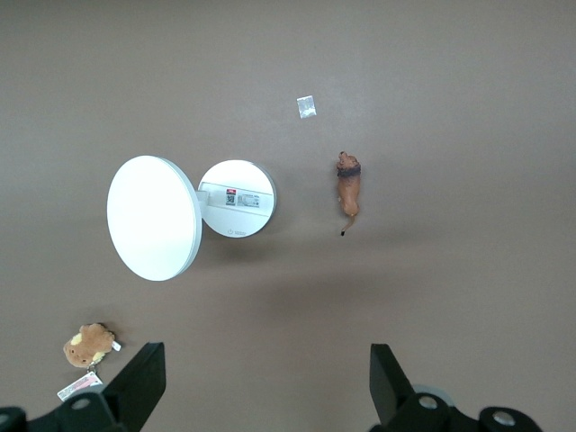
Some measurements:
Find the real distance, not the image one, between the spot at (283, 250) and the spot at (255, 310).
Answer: From the spot at (283, 250) to the spot at (255, 310) it is 115 mm.
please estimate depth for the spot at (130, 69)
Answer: The distance between the camera and the spot at (130, 69) comes out to 538 mm.
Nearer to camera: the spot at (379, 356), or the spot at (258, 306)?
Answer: In the comparison between the spot at (379, 356) and the spot at (258, 306), the closer to the camera is the spot at (379, 356).
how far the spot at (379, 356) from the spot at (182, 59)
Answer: distance from the spot at (379, 356) to the spot at (182, 59) is roughly 534 mm
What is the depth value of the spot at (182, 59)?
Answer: The spot at (182, 59) sits 531 mm from the camera.
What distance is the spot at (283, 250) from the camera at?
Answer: By my estimate, the spot at (283, 250) is 567 mm from the camera.
